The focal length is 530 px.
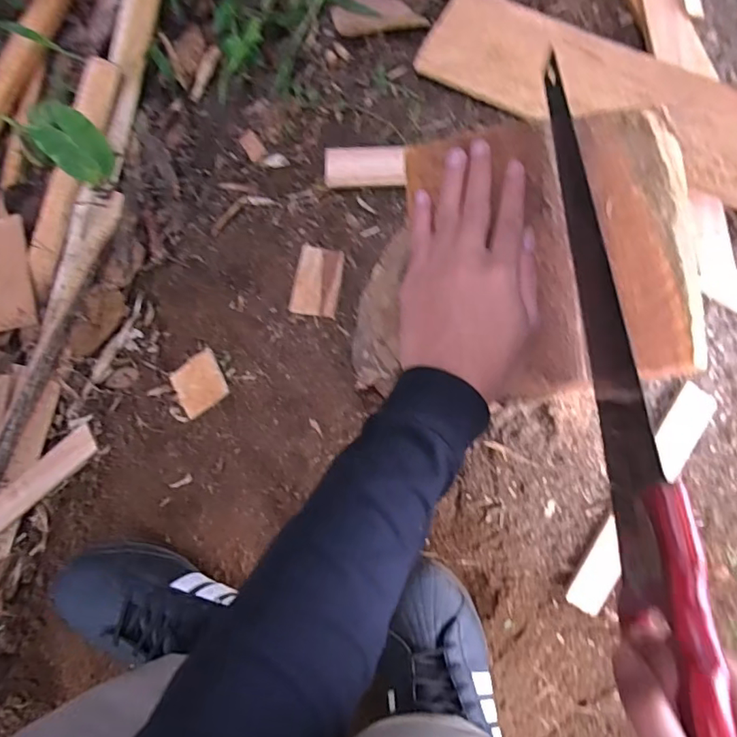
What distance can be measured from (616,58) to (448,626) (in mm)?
579

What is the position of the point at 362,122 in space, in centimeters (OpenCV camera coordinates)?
(-0.7, -26.9, 57.2)

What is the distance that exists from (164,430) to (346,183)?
341 mm

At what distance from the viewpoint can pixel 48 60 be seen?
757mm

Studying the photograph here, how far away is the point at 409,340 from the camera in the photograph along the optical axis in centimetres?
35.3

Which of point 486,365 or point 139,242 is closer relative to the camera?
point 486,365

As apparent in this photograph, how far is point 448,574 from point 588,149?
39.7 cm

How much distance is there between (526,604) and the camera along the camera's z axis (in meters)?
0.54

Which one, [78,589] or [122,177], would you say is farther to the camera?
[122,177]

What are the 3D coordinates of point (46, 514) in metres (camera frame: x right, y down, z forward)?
(-0.391, 0.177, 0.644)

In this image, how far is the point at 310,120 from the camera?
59.6cm

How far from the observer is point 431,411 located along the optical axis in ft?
1.04

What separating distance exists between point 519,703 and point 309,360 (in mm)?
425

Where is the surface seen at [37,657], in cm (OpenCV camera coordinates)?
(-36.4, 31.8, 58.6)

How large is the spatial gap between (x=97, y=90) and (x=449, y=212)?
0.58 m

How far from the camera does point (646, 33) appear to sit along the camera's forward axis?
0.53 metres

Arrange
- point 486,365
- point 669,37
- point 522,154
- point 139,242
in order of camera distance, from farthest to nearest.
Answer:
point 139,242 > point 669,37 > point 522,154 > point 486,365

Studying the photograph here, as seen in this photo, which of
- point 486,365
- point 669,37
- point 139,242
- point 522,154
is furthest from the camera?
point 139,242

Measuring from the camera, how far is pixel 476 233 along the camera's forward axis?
0.35 metres

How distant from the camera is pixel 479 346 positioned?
0.33 metres

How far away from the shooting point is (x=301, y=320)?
0.55 m

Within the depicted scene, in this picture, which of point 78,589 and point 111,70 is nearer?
point 78,589

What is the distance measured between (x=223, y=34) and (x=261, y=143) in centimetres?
15.2
